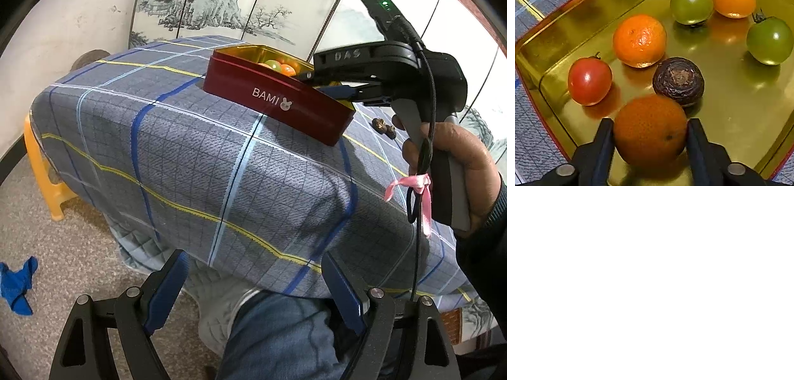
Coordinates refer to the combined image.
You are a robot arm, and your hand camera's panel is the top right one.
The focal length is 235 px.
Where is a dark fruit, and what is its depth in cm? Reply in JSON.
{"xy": [679, 81], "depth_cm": 15.1}
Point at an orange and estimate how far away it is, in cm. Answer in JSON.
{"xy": [649, 131], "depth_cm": 10.7}
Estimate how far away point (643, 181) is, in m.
0.14
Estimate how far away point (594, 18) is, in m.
0.20
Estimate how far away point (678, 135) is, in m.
0.11
